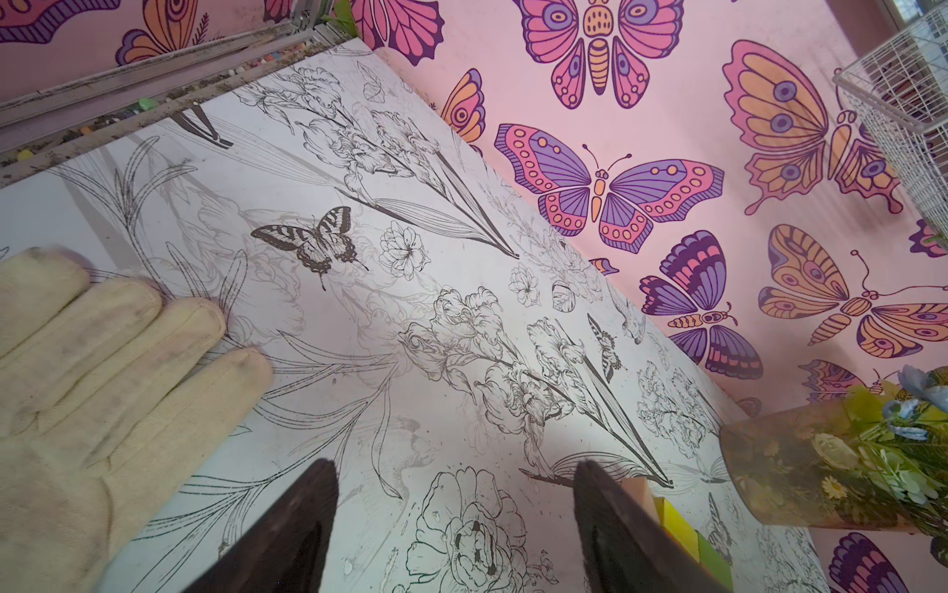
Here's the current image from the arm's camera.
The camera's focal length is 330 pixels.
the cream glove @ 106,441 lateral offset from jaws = 16.5 cm to the left
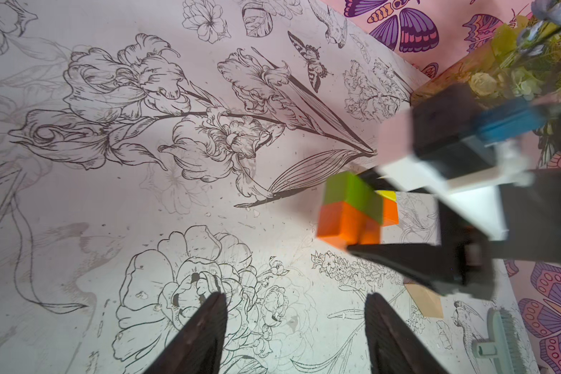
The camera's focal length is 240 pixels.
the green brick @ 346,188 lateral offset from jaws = 4.3 cm to the right
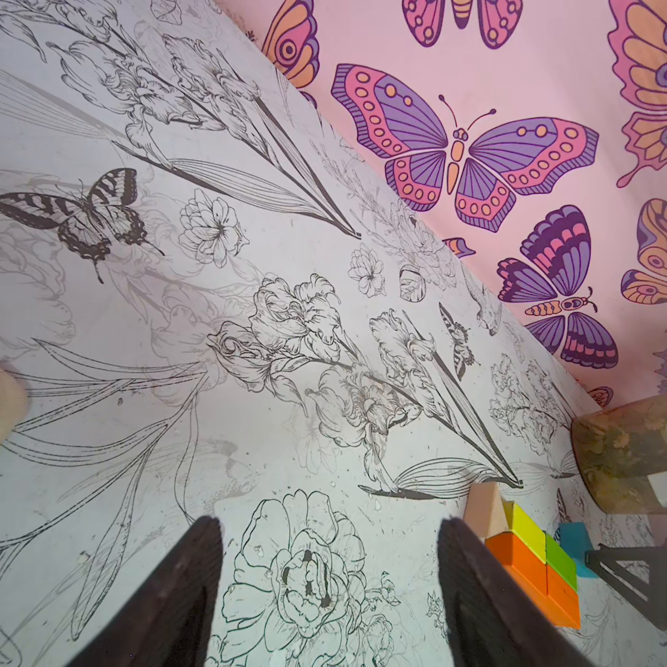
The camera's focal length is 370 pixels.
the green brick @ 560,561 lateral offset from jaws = 23.3 cm to the right
